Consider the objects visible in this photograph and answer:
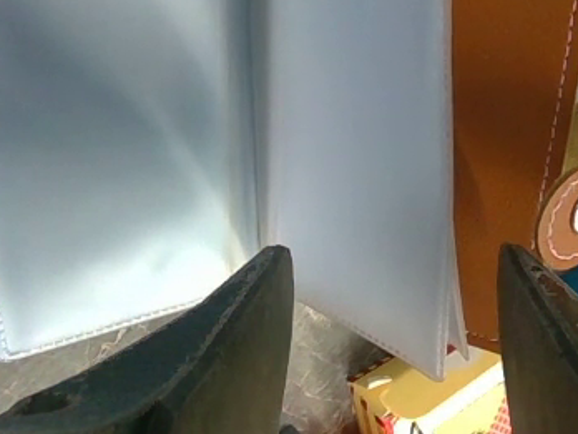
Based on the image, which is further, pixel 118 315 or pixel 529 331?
pixel 118 315

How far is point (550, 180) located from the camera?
0.138m

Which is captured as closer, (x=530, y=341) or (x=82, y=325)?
(x=530, y=341)

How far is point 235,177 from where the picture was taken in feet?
0.555

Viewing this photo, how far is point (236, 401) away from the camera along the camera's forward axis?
0.325 ft

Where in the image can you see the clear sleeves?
(83,102)

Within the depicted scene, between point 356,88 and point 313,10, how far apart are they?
18mm

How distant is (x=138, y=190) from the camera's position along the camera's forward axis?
0.159 meters

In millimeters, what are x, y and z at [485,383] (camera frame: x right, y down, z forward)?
(64, 54, 231)

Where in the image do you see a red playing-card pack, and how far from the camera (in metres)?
(442, 433), 0.234 metres

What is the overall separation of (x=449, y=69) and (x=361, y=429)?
0.145 meters

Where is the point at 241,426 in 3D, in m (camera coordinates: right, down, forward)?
(-0.006, 0.028, 0.102)

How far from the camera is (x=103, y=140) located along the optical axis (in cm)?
15.1

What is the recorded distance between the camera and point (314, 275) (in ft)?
0.550

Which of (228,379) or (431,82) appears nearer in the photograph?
(228,379)

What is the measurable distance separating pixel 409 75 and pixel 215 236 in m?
0.065

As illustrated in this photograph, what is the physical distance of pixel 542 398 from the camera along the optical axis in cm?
9.6

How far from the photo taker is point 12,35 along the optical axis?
13.4 centimetres

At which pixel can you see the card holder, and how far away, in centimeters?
(519, 19), 12.9 centimeters
